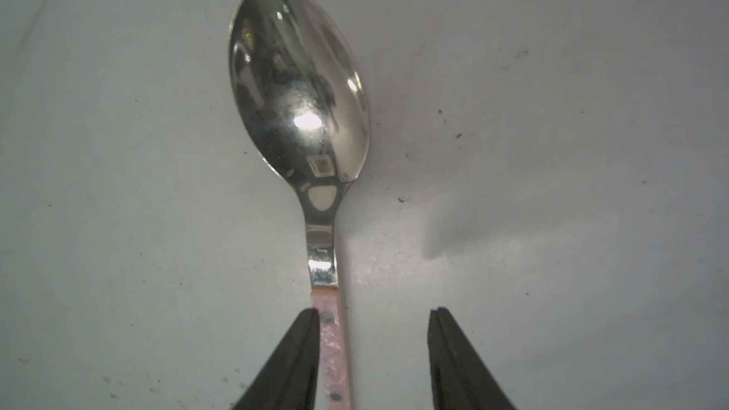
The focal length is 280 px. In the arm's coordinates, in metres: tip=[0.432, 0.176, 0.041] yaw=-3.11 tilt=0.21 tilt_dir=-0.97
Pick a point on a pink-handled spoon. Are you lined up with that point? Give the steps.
Pink-handled spoon: pixel (300, 86)
Where the gripper would land: (386, 278)
Error right in the picture ~ -0.024 m
Error up in the picture ~ 0.072 m
Picture right, in the arm's axes = (cos(yaw), sin(yaw)) = (cos(-3.11), sin(-3.11)) = (-1.000, -0.032)
Picture up, in the arm's axes = (-sin(yaw), cos(yaw)) = (0.032, -1.000)
Move = error right * picture right + error up * picture up = -0.024 * (-1.000, -0.032) + 0.072 * (0.032, -1.000) = (0.026, -0.071) m
New position = tip + move = (0.432, 0.176) + (0.026, -0.071) = (0.458, 0.105) m
Distance to move = sqrt(0.026**2 + (-0.071)**2) = 0.076 m
Lined up (within 0.02 m)? 0.076 >= 0.02, so no
